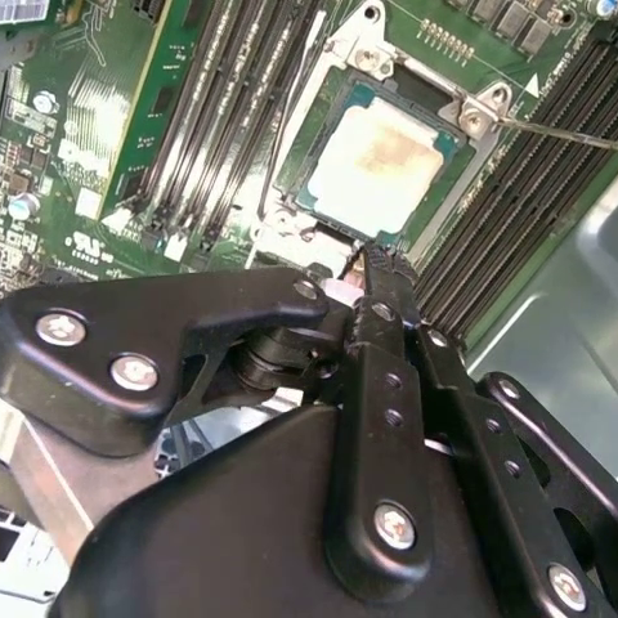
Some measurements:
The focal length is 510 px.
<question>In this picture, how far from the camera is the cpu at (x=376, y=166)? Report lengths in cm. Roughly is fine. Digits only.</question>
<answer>20</answer>
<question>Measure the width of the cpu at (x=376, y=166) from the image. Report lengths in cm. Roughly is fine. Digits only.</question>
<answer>4</answer>
